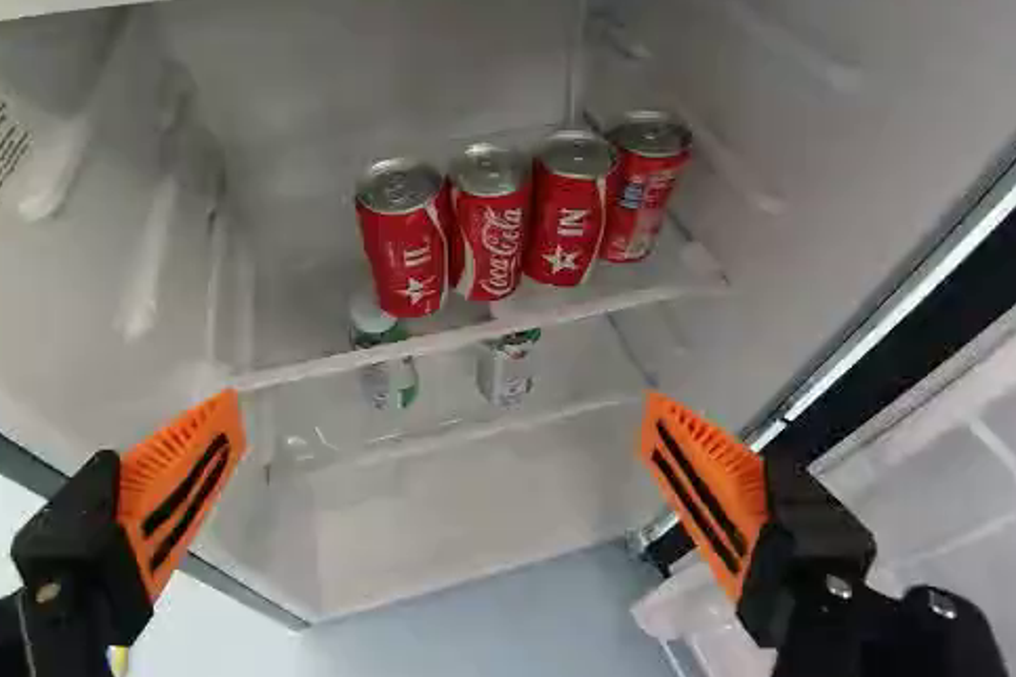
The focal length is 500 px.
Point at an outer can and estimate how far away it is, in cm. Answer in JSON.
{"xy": [575, 160], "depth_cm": 31.8}
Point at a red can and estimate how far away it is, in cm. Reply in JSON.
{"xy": [402, 202], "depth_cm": 29.9}
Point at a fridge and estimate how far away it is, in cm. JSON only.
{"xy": [131, 24], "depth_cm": 33.7}
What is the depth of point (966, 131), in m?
0.212
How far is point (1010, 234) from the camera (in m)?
0.212
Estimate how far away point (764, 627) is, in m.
0.114
